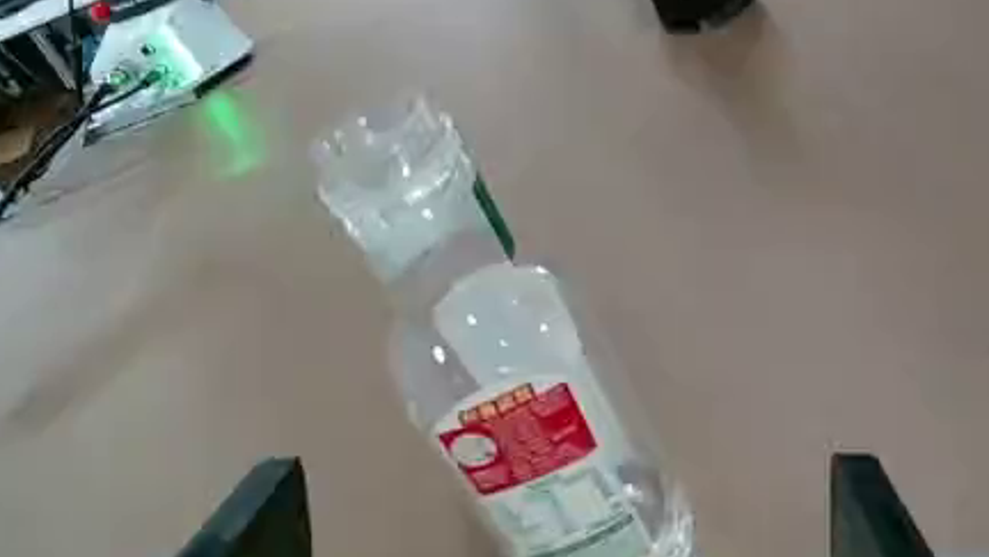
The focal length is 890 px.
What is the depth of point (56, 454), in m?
0.535
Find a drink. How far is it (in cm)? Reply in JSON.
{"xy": [502, 374], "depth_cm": 24.1}
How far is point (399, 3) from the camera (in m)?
1.186
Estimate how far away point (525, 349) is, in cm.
24.2
